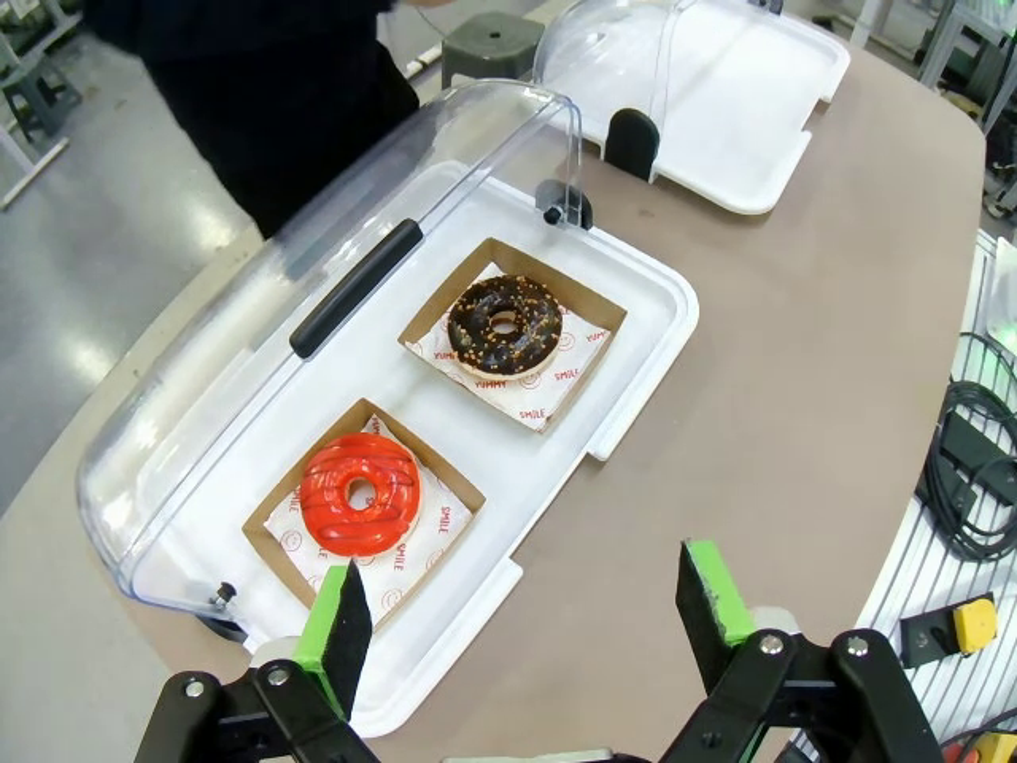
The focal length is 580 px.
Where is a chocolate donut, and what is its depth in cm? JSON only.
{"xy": [506, 318], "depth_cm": 46.4}
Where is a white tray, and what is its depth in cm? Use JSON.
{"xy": [520, 468], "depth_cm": 43.8}
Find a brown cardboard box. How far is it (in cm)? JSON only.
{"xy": [351, 422], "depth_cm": 43.6}
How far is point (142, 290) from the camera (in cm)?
165.1
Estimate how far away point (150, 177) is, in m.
1.89
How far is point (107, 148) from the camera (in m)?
2.01
